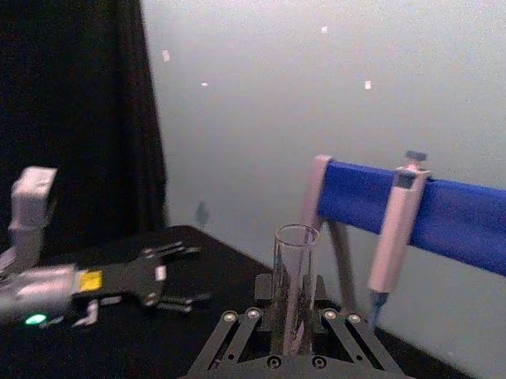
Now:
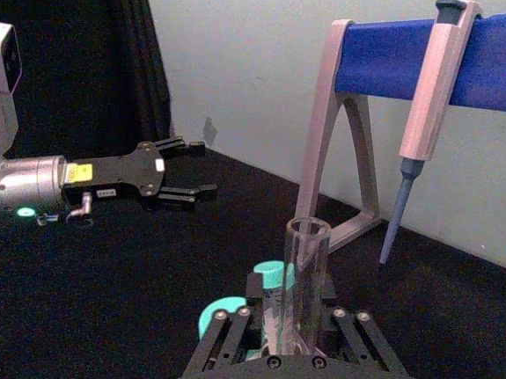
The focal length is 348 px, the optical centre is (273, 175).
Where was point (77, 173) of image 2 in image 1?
[86, 282]
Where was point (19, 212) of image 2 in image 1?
[28, 320]
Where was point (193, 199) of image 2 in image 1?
[189, 308]
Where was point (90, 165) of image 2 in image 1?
[98, 274]
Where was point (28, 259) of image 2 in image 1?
[20, 355]
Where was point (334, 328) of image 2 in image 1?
on the gripper
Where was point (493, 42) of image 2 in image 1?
[441, 202]
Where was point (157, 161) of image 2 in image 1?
[159, 268]
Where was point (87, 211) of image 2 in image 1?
[94, 320]
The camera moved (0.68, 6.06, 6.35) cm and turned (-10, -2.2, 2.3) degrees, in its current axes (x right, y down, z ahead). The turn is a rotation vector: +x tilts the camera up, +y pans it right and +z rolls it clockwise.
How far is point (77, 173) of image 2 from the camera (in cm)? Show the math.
In image 1: (86, 282)
Lens distortion: small
With the camera's turn undone = (86, 282) rotated by (10, 2.2, -2.3) degrees = (113, 224)
Disparity in y = 224 - 173 = 51 px
Pixels from centre = 224 - 175 = 49 px
Depth = (focal length × move down - pixels from centre × move ahead) / disparity = (348 × 6.06 - 49 × 6.35) / 51 = (2108.88 - 311.15) / 51 = 1797.73 / 51 = 35.2 cm
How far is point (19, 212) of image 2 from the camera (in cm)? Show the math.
In image 1: (28, 320)
Lens distortion: small
With the camera's turn undone = (28, 320) rotated by (10, 2.2, -2.3) degrees = (65, 259)
Disparity in y = 259 - 212 = 47 px
Pixels from centre = 259 - 175 = 84 px
Depth = (focal length × move down - pixels from centre × move ahead) / disparity = (348 × 6.06 - 84 × 6.35) / 47 = (2108.88 - 533.4) / 47 = 1575.48 / 47 = 33.5 cm
